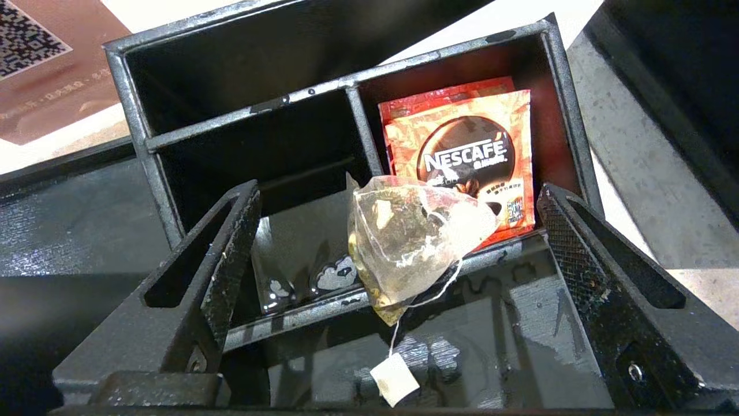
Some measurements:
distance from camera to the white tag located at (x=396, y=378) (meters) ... 0.193
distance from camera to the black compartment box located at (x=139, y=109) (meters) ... 0.136
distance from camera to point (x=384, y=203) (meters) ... 0.124
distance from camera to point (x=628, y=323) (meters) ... 0.074
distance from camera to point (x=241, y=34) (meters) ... 0.141
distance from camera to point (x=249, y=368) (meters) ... 0.189
